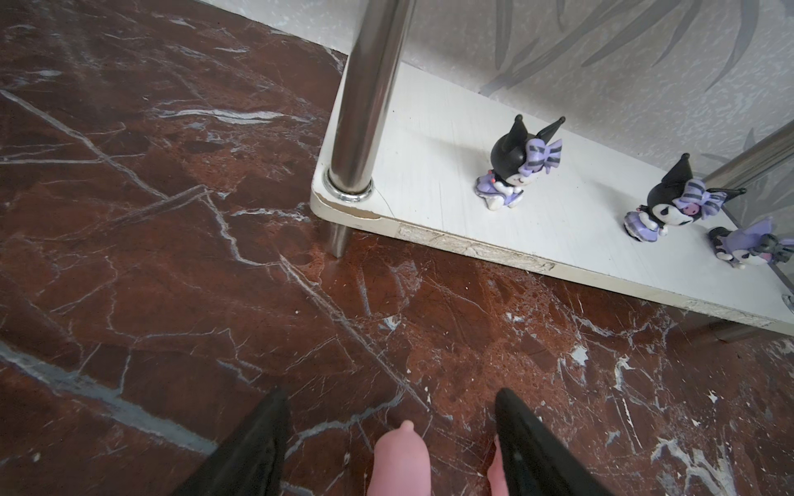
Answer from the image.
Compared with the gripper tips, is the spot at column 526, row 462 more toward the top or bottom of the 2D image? Bottom.
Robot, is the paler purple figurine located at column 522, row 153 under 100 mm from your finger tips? No.
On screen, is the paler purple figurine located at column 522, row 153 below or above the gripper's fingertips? Above.
